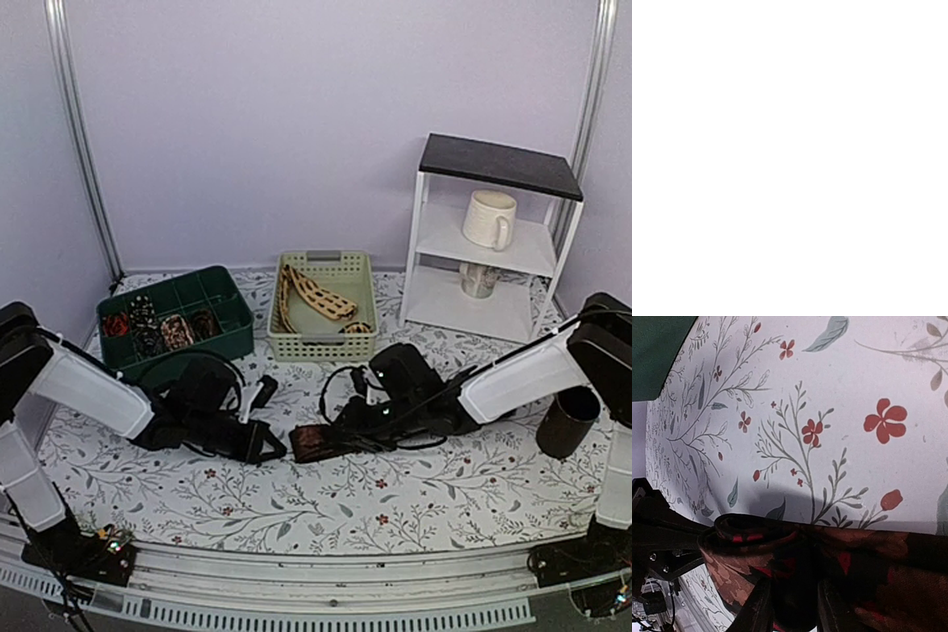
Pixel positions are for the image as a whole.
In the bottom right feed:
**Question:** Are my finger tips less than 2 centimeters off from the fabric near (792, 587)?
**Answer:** Yes

